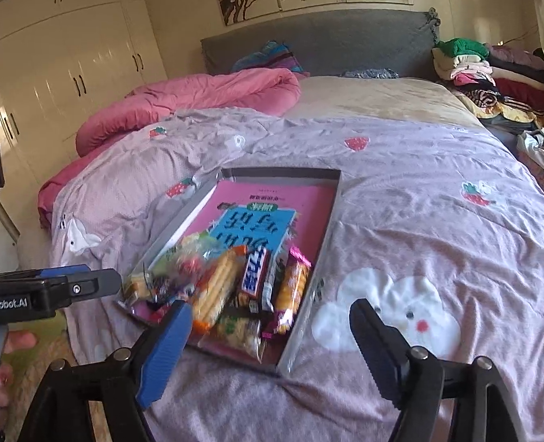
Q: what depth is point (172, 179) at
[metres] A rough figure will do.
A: The camera is 0.53 metres from point (172, 179).
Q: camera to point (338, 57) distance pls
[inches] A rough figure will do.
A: Approximately 65 inches.
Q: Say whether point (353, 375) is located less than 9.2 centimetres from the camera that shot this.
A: No
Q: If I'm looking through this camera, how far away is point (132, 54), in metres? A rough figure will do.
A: Roughly 1.98 metres.
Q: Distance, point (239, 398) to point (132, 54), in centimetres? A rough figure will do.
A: Approximately 312 centimetres.
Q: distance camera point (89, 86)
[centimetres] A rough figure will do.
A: I'd estimate 166 centimetres.
